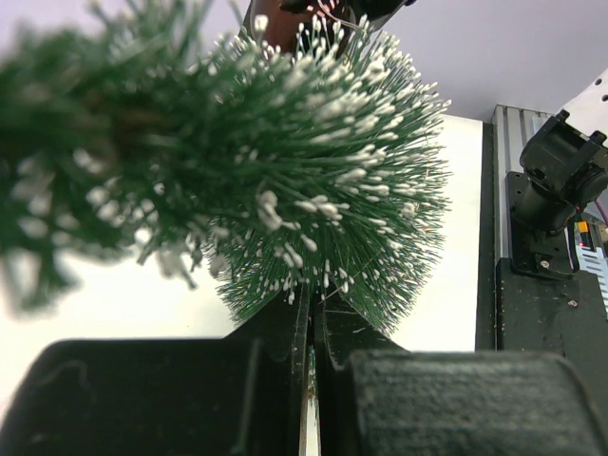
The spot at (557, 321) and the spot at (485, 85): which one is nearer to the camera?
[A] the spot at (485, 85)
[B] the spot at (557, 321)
[B]
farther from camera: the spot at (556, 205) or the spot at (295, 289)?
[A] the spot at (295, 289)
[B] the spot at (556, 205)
[B]
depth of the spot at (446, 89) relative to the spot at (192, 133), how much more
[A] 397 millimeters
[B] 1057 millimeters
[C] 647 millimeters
[C]
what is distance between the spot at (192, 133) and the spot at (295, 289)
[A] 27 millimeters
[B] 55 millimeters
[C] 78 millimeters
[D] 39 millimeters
[B]
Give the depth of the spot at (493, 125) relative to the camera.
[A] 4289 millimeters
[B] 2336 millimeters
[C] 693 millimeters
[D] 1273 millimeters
[C]
